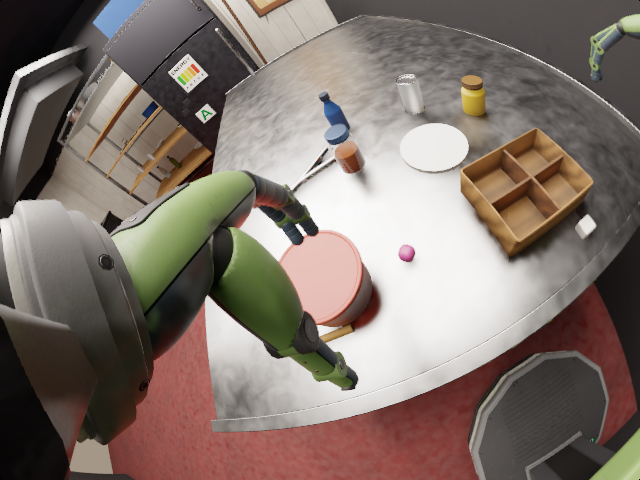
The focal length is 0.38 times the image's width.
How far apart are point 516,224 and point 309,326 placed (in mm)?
397

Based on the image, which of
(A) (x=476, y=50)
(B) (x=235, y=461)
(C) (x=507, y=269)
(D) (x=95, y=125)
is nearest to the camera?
(C) (x=507, y=269)

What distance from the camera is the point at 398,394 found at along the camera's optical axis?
27.8 centimetres

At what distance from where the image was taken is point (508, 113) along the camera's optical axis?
40.0 cm

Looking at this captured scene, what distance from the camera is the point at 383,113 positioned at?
0.591 meters

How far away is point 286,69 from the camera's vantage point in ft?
3.987

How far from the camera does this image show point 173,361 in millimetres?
1748

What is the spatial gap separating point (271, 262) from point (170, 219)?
1.57 inches

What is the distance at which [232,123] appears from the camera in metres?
1.124

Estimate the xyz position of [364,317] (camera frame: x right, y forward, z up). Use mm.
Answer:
(73, 378, -128)

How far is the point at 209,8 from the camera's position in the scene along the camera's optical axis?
1.026 metres

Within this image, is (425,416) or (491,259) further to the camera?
(425,416)

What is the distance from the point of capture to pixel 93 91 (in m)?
1.280

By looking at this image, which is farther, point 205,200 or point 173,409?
point 173,409

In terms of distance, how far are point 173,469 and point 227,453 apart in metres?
0.943

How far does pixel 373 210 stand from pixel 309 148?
317 mm

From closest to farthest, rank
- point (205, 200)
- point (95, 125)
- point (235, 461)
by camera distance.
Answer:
point (205, 200), point (235, 461), point (95, 125)

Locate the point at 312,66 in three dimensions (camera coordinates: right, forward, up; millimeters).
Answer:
(-40, 1039, 914)

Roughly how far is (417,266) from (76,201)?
197.10 inches

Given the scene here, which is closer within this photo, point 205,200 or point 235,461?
point 205,200

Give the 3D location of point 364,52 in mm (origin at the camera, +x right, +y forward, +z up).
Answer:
(208, 871, 875)

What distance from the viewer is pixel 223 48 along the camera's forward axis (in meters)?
1.314

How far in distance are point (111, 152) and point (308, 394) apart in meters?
4.150
